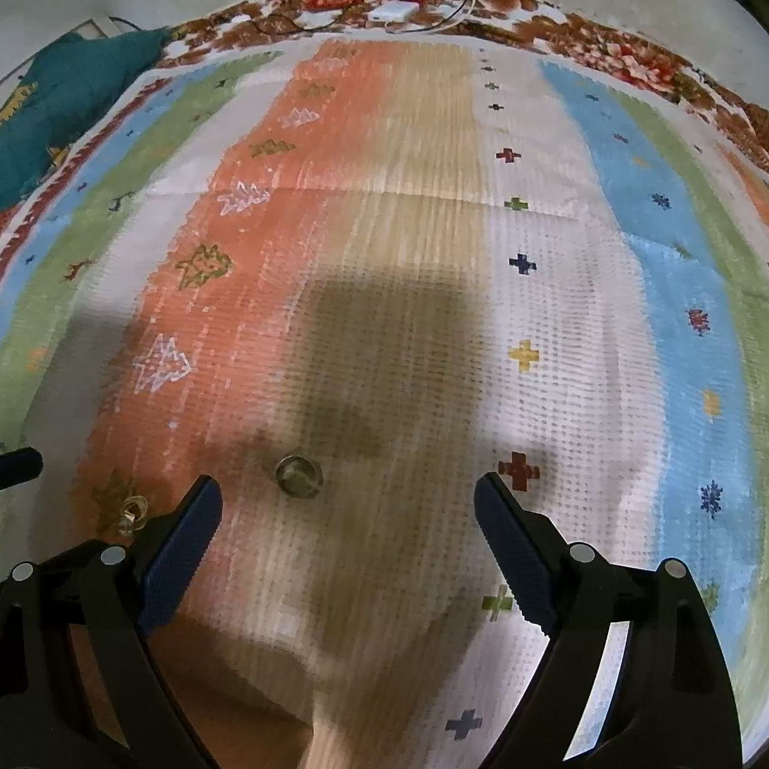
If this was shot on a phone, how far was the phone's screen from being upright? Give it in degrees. 69
